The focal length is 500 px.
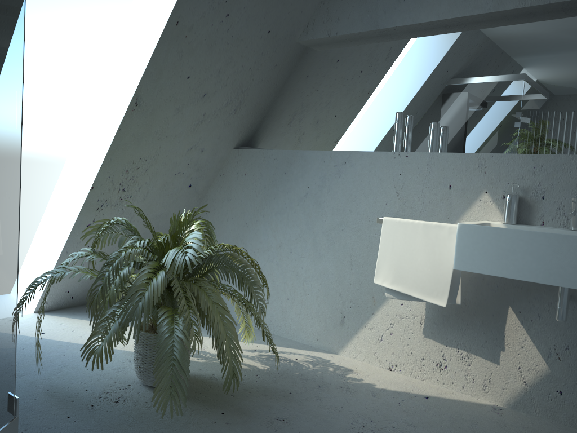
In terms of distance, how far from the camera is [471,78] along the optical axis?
2626 millimetres

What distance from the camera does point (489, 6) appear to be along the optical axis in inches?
96.4

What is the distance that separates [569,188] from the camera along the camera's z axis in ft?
7.37

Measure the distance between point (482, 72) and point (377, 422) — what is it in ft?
5.92

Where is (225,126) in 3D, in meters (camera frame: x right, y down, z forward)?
(-0.42, -0.60, 3.33)

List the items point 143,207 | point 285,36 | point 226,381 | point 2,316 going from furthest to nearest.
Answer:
1. point 143,207
2. point 285,36
3. point 226,381
4. point 2,316

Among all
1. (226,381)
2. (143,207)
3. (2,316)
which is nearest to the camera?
(2,316)

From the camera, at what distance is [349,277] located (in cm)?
297

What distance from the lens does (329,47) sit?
317cm

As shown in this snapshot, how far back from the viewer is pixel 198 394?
2.35 metres

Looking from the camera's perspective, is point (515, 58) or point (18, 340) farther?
point (18, 340)

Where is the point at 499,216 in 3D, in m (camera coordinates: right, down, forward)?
(1.03, 0.00, 2.44)

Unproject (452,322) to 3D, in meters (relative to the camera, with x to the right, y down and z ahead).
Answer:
(0.85, 0.55, 2.59)

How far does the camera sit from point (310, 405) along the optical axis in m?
2.31

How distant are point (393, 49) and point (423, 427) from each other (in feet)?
6.62

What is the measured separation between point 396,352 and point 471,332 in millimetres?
450

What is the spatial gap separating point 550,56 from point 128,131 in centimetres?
224

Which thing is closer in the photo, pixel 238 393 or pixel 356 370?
pixel 238 393

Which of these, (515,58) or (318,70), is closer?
(515,58)

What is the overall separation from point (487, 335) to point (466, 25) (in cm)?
161

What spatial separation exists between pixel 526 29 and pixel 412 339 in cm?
169

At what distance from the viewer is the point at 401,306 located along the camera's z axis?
109 inches

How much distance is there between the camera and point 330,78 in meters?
3.17
